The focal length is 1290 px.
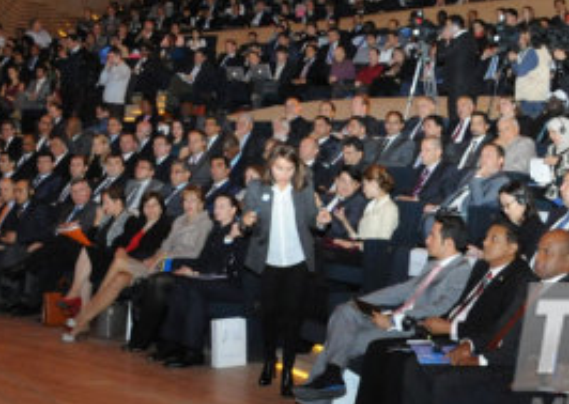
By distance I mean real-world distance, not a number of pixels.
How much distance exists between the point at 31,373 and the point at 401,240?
220 centimetres

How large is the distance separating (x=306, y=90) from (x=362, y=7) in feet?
13.2

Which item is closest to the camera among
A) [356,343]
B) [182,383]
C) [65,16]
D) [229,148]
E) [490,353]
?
[490,353]

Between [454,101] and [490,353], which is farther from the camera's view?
[454,101]

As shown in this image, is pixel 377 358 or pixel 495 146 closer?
pixel 377 358

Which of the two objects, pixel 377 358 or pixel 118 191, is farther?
pixel 118 191

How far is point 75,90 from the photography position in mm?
14304

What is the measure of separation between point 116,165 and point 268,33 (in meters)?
8.03

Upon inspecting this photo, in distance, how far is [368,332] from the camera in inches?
226

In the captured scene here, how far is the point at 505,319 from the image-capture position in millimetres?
4718

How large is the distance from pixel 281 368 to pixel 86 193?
312 cm

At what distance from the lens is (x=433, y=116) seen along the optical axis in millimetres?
8782

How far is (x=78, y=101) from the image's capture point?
14.2 m

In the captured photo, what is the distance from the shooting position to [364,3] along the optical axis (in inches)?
658

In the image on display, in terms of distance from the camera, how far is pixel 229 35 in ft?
59.3

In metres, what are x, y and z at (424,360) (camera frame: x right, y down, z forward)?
(0.53, 0.59, 4.84)

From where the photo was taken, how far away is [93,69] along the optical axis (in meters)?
14.9

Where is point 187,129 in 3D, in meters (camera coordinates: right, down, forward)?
(-0.89, -0.67, 12.00)

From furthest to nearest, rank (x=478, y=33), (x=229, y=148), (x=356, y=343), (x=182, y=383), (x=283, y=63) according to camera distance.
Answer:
1. (x=283, y=63)
2. (x=478, y=33)
3. (x=229, y=148)
4. (x=182, y=383)
5. (x=356, y=343)

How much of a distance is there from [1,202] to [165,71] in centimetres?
375

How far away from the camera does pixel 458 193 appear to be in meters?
7.88

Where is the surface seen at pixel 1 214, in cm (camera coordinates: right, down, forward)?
(-221, 9, 1048)

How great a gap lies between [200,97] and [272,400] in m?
7.37
